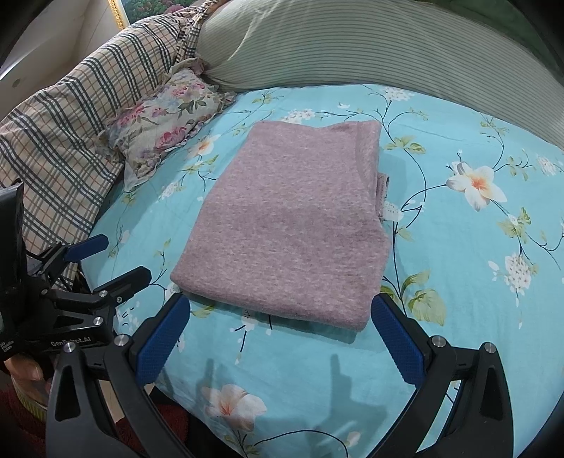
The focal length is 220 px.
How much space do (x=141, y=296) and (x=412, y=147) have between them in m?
0.492

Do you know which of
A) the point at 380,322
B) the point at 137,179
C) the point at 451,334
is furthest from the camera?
the point at 137,179

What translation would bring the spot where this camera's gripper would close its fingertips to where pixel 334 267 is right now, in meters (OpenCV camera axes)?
(0.049, -0.005, 0.062)

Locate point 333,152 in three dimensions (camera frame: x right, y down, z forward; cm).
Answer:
(7.5, -10.9, 27.6)

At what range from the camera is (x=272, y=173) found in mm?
278

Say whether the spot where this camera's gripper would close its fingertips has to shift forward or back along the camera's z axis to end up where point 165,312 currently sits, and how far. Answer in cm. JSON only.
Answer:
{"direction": "back", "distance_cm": 4.1}

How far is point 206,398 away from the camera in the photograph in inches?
6.35

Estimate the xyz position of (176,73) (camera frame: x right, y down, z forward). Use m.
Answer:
(-0.345, -0.536, 0.529)

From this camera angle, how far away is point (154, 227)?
34.9 cm

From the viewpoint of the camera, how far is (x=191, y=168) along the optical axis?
0.436m

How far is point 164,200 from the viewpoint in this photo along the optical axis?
1.289ft

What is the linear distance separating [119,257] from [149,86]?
541mm

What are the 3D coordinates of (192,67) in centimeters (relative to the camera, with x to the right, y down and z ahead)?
(-30.6, -58.4, 56.0)

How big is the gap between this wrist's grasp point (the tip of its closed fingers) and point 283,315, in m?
0.066

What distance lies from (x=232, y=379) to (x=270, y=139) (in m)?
0.327

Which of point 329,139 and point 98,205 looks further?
point 98,205

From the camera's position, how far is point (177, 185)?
41.4 cm

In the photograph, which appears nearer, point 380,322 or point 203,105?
point 380,322

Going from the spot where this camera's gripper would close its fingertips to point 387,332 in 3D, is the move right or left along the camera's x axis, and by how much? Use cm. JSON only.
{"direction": "right", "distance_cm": 5.2}

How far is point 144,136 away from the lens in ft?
1.549

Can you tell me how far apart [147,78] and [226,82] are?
0.279 m

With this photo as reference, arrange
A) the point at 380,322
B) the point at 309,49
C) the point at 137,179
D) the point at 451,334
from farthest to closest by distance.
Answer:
the point at 137,179 → the point at 309,49 → the point at 451,334 → the point at 380,322

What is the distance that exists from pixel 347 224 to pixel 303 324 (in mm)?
104

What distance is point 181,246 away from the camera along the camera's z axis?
30.1cm

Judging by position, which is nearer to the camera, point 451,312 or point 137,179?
point 451,312

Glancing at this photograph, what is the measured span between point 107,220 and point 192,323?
1.363ft

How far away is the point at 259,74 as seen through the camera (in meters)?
0.532
